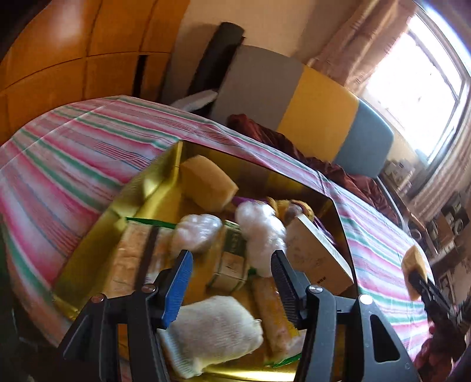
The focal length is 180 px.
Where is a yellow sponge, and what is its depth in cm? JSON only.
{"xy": [207, 181], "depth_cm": 21.3}
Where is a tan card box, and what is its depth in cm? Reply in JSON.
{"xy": [317, 255], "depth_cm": 16.3}
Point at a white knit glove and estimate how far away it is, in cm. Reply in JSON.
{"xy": [215, 329], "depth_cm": 10.1}
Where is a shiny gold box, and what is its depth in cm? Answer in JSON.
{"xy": [164, 179], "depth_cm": 25.4}
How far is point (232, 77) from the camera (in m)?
0.789
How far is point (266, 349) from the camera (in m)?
0.127
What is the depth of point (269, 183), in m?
0.285
